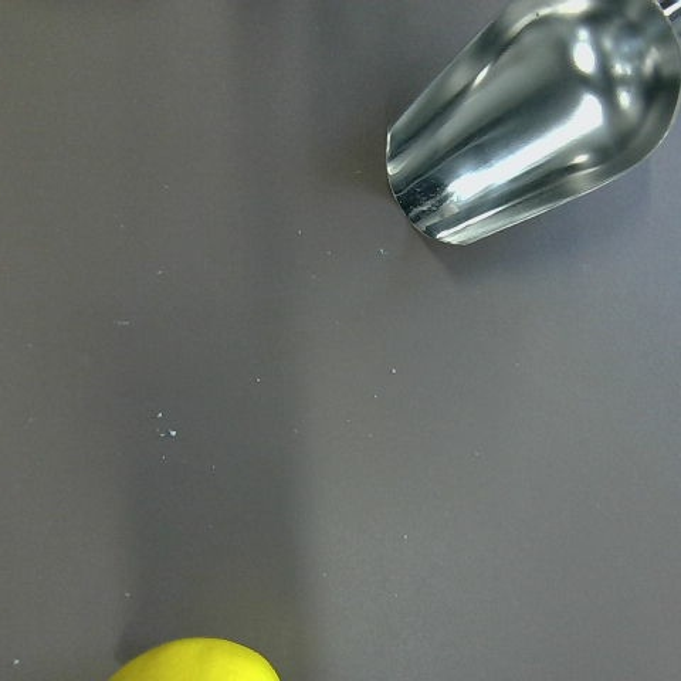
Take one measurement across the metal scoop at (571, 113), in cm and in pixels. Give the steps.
Physical size ≈ 9.5 cm
Endpoints: (488, 27), (625, 169)
Size in the image = √((625 - 488)² + (169 - 27)²) = 197 px
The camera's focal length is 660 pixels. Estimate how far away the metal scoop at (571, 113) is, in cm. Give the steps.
Distance from the camera = focal length · physical size / size in the image = 660 · 9.5 / 197 = 31.8 cm
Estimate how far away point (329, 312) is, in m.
0.344
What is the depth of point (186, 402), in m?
0.341
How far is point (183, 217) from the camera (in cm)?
34.1
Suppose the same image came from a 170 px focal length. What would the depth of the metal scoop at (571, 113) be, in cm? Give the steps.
Distance from the camera = focal length · physical size / size in the image = 170 · 9.5 / 197 = 8.2 cm
